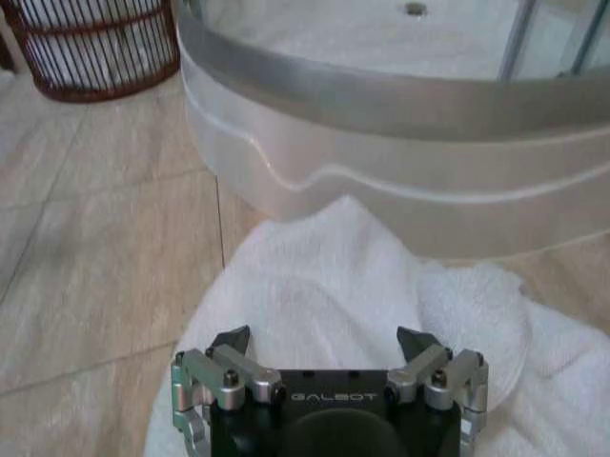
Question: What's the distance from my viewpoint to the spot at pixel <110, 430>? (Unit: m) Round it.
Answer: About 0.34 m from the camera.

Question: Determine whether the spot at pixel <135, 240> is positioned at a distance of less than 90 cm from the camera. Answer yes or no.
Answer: Yes

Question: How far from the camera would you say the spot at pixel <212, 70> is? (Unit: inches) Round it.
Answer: It's 20 in away.

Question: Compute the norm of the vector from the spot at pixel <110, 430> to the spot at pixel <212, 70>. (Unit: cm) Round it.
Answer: 41 cm

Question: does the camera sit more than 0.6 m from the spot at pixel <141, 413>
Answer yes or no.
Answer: No

